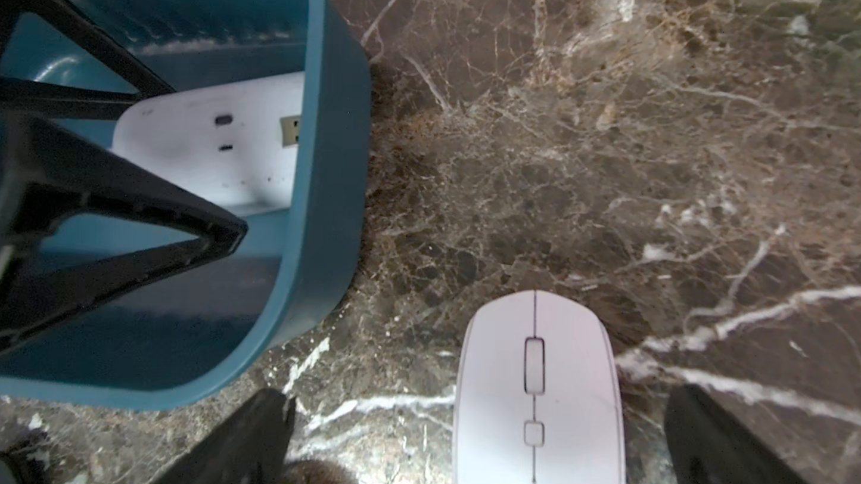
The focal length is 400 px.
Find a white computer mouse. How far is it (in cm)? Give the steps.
Location: (537, 422)
Opposite edges: (454, 415), (621, 415)
Size in the image = 621 - 454 = 167 px
Physical size ≈ 5.6 cm
Distance from the camera = focal length · physical size / size in the image = 400 · 5.6 / 167 = 13.4 cm
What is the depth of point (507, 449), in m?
0.13
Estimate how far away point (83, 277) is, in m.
0.12
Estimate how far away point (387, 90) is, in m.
0.20
